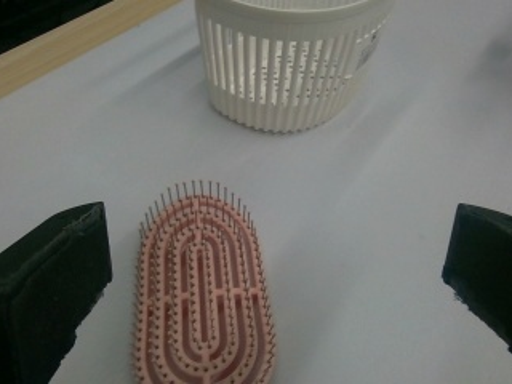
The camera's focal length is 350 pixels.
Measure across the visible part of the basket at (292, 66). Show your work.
Physical span ≈ 11.2 cm
Edge pixels: (205, 66), (362, 66)
Span in the image = 362 − 205 = 157 px
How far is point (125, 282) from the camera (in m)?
0.21
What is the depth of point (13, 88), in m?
0.30
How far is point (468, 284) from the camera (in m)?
0.08
